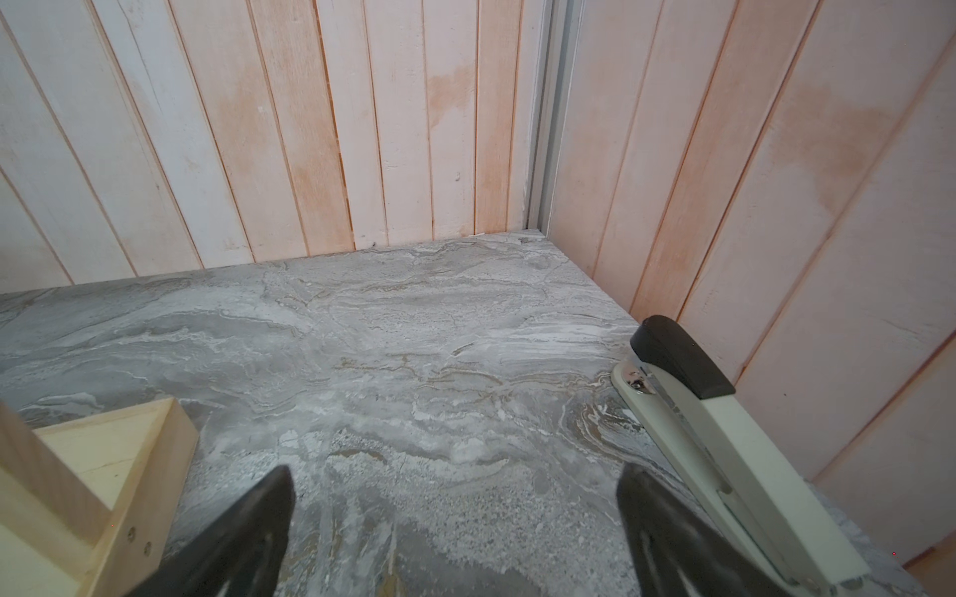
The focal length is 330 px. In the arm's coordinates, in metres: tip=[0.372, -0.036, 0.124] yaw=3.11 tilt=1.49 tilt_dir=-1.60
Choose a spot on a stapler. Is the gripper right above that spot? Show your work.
Stapler: at (772, 519)
Going straight down, the gripper lands: below the picture
Gap right in the picture ~ 0.151 m
Gap up in the picture ~ 0.034 m
Picture right, in the arm's axes = (cos(yaw), sin(yaw)) = (cos(3.11), sin(3.11)) = (-1.000, 0.032)
Picture up, in the arm's axes = (-sin(yaw), cos(yaw)) = (-0.032, -1.000)
Move = gap right * picture right + gap up * picture up = 0.151 * (-1.000, 0.032) + 0.034 * (-0.032, -1.000) = (-0.152, -0.029) m
Goal = tip + move = (0.372, -0.036) + (-0.152, -0.029) = (0.220, -0.065) m
Distance to move = sqrt((-0.152)**2 + (-0.029)**2) = 0.155 m
Lined up (within 0.02 m)? 0.155 >= 0.02, so no
